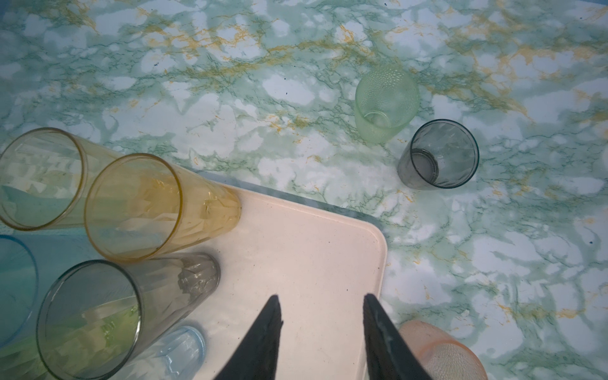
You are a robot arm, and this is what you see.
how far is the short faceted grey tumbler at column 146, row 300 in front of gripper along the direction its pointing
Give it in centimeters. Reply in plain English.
Looking down the gripper's axis, the fingertips are behind the short faceted grey tumbler at column 146, row 300 by 5.0 cm.
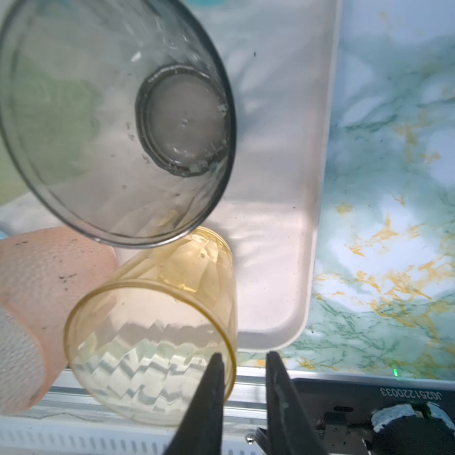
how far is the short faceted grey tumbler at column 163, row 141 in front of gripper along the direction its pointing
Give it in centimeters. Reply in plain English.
Looking down the gripper's axis, the fingertips are behind the short faceted grey tumbler at column 163, row 141 by 9.4 cm.
